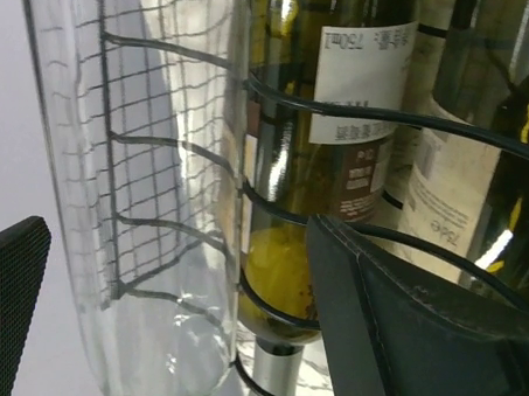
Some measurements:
Input: In which direction and by how much should the end effector translate sideways to align with the wine rack near x=132, y=144?
a. 2.2 cm to the right b. 2.2 cm to the left
Output: b. 2.2 cm to the left
Input: Tell me how much farther the gripper must advance to line up with the wine rack near x=132, y=144.
a. 13.8 cm b. 6.6 cm
Output: b. 6.6 cm
